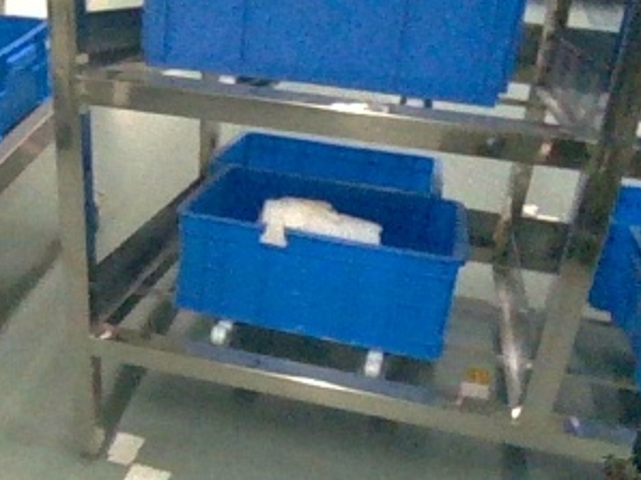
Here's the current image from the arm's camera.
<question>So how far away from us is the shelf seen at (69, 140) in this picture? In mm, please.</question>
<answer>1125 millimeters</answer>
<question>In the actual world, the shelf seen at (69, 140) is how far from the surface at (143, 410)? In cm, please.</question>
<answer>61.1 centimeters</answer>
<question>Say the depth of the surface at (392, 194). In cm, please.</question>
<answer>153.6 centimeters</answer>
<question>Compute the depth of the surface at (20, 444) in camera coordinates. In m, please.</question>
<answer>1.440 meters</answer>
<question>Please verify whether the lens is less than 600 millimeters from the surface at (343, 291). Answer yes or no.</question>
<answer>No</answer>
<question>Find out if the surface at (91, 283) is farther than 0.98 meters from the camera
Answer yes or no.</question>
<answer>Yes</answer>
